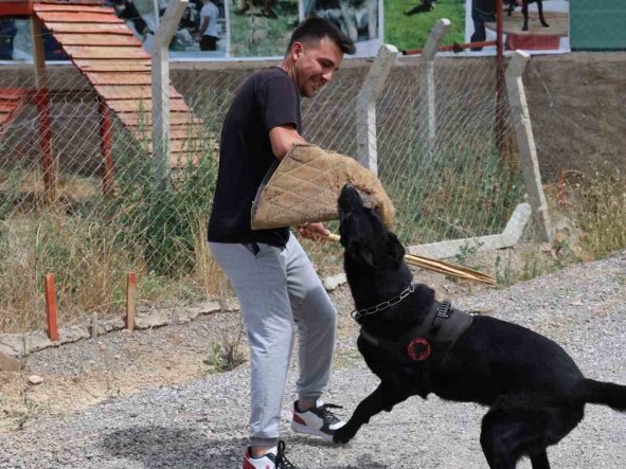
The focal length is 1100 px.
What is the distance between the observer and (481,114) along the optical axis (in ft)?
33.2

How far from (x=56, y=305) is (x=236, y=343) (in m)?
1.15

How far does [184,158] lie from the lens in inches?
312

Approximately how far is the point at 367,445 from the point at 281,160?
56.1 inches

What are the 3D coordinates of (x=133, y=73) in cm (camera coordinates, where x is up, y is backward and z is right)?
(143, -983, -159)

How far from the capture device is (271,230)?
425 cm

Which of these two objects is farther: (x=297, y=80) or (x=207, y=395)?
(x=207, y=395)

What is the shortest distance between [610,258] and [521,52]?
210 cm

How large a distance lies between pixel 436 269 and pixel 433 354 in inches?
60.6

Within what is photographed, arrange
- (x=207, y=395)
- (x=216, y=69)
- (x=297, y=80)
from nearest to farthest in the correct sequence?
(x=297, y=80)
(x=207, y=395)
(x=216, y=69)

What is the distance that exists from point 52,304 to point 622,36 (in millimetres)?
6352

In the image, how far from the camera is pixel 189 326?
23.3 feet

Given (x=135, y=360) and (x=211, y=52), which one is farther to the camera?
(x=211, y=52)

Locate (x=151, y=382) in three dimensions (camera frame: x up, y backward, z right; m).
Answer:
(-0.85, -6.35, -0.93)

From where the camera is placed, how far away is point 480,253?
29.1 feet

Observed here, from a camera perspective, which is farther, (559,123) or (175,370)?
(559,123)

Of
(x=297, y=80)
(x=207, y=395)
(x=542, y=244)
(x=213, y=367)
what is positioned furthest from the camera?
(x=542, y=244)

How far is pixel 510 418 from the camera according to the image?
13.1 ft

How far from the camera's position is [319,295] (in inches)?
180

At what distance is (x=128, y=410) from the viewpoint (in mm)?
5250

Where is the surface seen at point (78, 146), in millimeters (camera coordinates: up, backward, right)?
(947, -11913, -2521)

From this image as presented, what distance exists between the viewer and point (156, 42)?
7620 mm

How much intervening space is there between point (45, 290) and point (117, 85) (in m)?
3.23
